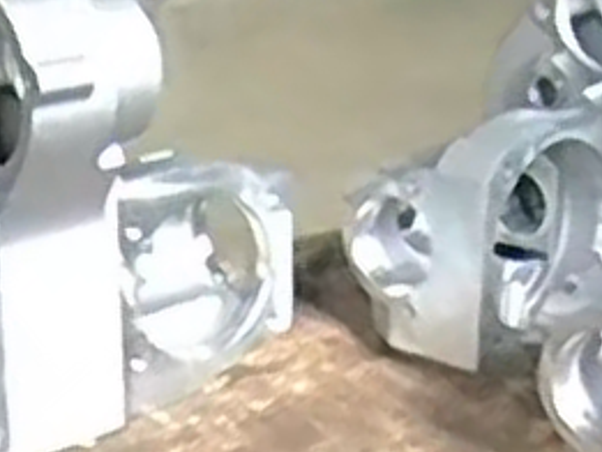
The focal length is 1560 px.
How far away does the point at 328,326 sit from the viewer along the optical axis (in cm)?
125.8

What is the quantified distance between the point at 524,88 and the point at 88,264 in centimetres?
42.8

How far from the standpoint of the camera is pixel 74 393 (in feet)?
3.482

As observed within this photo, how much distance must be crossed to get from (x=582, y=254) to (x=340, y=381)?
0.229 m

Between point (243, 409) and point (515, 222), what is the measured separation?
0.344 metres

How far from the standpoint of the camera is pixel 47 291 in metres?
1.012

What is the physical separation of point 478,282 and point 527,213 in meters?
0.216

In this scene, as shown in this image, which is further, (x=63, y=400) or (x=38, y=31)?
(x=63, y=400)

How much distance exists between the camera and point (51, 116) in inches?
36.79

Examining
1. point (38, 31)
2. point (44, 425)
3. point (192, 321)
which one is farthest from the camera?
point (192, 321)

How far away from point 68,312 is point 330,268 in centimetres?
33.5

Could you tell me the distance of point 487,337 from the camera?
1156 mm

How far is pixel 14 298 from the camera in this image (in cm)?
98.9

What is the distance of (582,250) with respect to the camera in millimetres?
1240

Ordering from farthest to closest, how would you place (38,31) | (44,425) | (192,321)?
(192,321)
(44,425)
(38,31)

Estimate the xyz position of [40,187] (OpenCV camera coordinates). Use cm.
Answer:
(-16.4, -2.4, 97.6)

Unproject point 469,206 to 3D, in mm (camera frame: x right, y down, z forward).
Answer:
(123, -14, 1146)

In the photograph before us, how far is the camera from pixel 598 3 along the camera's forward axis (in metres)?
1.298

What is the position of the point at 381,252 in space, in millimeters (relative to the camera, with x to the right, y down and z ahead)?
(62, 20, 1197)

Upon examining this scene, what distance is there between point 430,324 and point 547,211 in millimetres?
175

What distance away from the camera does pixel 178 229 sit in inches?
48.26
